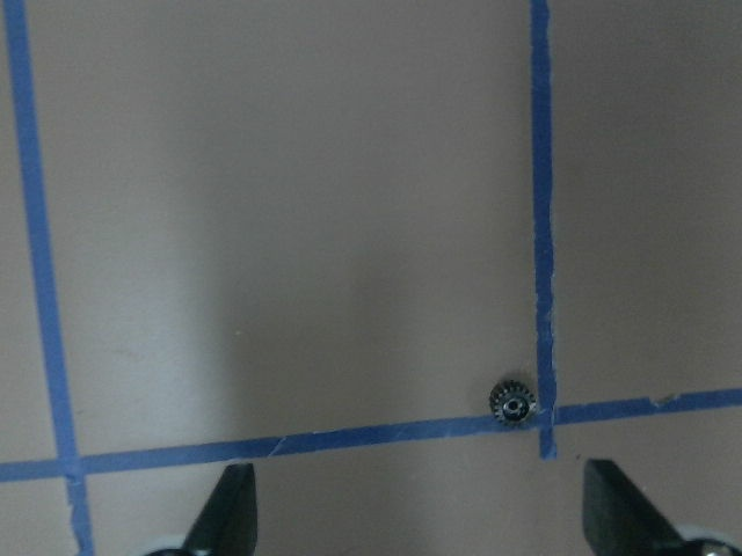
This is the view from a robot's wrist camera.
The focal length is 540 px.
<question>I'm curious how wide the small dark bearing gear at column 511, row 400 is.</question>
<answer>about 2.4 centimeters</answer>
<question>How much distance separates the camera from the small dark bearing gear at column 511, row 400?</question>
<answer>about 27.3 centimeters</answer>
